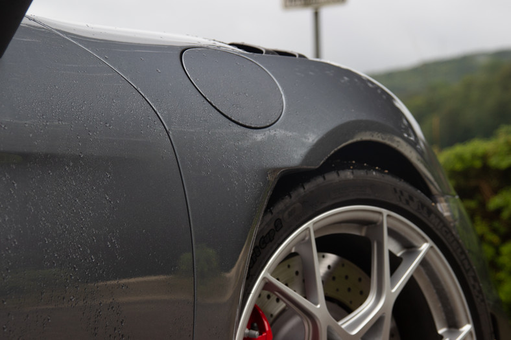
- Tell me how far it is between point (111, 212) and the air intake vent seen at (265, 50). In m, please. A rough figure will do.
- 0.57 meters
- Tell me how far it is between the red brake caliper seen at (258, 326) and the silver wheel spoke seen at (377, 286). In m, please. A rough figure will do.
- 0.28 meters
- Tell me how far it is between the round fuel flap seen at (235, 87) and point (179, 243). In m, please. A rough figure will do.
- 0.33 meters
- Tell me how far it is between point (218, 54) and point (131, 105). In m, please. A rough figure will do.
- 0.27 meters
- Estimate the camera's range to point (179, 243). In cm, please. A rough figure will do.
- 146 centimeters
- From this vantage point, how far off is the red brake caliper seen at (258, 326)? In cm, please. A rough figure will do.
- 164 centimeters
